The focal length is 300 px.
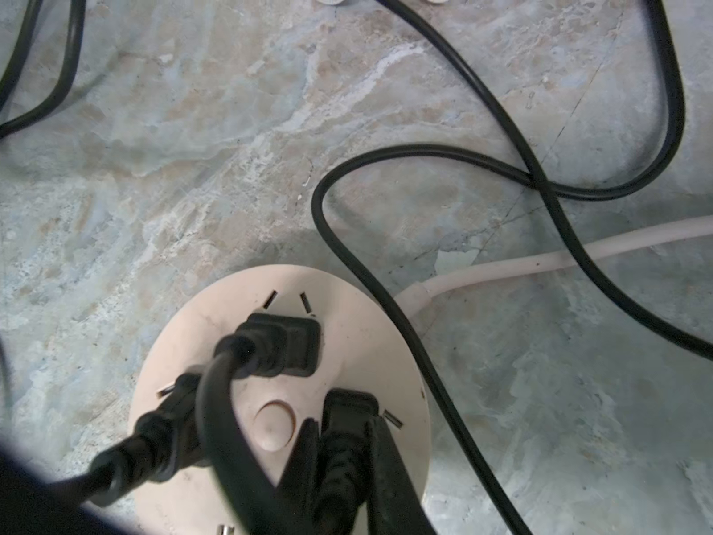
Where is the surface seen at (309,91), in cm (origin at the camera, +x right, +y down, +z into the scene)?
(-2.4, -8.5, 15.4)

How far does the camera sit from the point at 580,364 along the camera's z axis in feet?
0.429

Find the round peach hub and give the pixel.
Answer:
(359,314)

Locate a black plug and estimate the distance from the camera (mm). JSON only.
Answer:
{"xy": [349, 413], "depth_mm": 97}

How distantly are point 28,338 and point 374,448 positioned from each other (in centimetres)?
17.7

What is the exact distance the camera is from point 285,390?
0.336 ft

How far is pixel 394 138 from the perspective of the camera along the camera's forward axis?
14.8 cm

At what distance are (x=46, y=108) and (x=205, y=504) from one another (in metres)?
0.206

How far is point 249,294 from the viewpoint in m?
0.108

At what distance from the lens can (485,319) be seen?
13.4cm

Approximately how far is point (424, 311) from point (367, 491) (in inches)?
3.08

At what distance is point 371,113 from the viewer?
15.1cm

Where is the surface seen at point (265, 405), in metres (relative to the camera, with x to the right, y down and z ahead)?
(-0.031, 0.044, 0.101)

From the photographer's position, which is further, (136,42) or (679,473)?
(136,42)

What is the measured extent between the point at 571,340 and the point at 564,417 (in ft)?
0.095

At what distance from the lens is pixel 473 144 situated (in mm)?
146

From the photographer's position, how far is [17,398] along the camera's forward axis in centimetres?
13.4

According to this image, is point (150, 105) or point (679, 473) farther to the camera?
point (150, 105)
